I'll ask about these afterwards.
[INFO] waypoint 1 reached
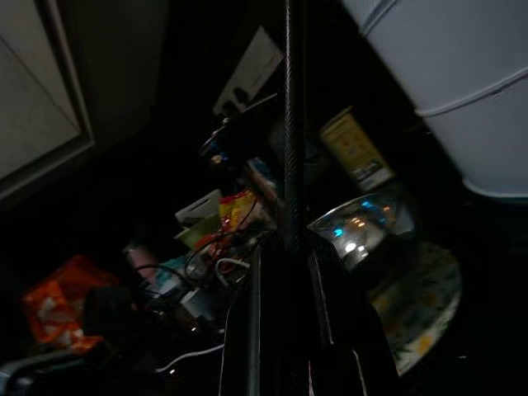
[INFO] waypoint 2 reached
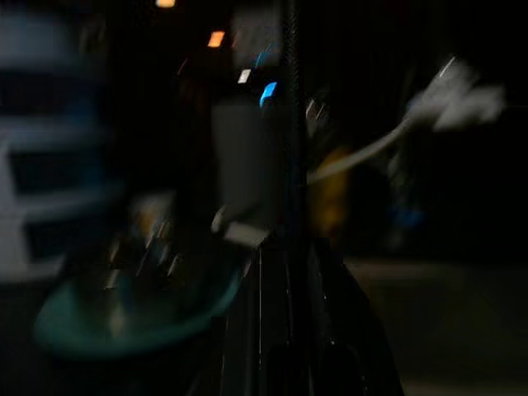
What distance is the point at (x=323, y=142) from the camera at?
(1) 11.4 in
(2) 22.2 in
(2) 22.2 in

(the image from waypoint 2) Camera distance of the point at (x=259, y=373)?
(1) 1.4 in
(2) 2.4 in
(2) 2.4 in

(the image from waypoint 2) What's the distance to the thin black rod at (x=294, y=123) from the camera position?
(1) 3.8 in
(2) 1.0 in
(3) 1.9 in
(1) 3.8 in

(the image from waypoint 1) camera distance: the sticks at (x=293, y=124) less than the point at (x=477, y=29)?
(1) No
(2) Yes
(2) Yes

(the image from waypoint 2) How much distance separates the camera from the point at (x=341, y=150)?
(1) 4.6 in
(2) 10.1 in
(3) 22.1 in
(3) 22.1 in

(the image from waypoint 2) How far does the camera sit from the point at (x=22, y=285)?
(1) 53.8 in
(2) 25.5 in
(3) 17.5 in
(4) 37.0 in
(3) 17.5 in

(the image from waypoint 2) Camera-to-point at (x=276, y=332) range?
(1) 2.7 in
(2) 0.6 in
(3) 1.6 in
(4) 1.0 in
(1) 2.7 in

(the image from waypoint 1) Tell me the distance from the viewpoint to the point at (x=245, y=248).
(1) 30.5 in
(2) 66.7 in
(1) 30.5 in

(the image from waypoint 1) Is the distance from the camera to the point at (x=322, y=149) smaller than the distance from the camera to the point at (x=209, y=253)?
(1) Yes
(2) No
(1) Yes

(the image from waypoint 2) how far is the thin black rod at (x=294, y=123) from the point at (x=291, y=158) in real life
0.4 in.

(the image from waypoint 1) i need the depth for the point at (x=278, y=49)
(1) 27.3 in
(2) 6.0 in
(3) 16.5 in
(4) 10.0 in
(1) 27.3 in

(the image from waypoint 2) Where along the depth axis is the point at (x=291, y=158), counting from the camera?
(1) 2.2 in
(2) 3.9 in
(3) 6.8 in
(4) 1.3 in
(2) 3.9 in

